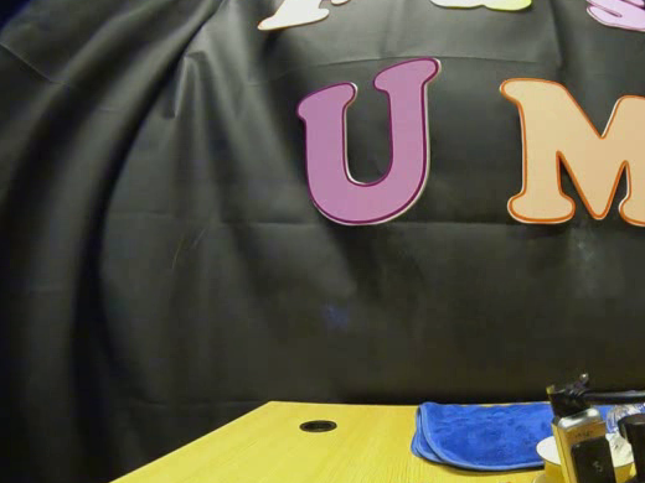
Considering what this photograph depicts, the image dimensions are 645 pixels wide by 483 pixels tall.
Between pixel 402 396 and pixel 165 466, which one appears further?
pixel 402 396

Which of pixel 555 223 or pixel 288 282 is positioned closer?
pixel 555 223

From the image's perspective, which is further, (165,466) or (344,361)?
(344,361)

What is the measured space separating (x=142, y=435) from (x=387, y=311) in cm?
53.1

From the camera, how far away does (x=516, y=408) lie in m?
0.417

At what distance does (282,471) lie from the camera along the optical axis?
352 millimetres

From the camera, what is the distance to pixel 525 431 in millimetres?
337

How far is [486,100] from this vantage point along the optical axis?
64.2 centimetres

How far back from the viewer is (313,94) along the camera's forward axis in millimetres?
752

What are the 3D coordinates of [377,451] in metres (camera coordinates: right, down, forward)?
(0.050, 0.278, 0.405)

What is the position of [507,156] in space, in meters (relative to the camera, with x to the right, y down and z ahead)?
(0.297, -0.175, 0.608)

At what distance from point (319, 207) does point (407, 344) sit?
0.308m

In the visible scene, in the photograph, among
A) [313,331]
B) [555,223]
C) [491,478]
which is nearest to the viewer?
[491,478]

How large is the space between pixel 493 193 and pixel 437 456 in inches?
18.35

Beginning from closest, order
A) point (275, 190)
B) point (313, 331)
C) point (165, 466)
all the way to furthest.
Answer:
point (165, 466) < point (313, 331) < point (275, 190)

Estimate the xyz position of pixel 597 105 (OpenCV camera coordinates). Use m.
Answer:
(0.472, -0.326, 0.582)

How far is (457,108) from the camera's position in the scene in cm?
65.4

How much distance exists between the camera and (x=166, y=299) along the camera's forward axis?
68.9 centimetres

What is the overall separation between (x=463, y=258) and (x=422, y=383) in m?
0.249

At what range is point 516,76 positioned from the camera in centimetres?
64.0

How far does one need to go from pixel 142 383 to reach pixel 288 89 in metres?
0.679

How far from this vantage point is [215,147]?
77.9 centimetres

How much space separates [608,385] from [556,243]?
0.301m
